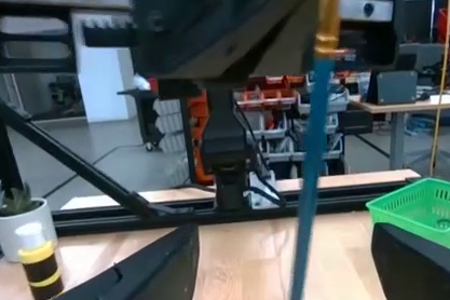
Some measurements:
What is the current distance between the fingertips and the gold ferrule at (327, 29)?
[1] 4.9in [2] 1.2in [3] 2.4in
3
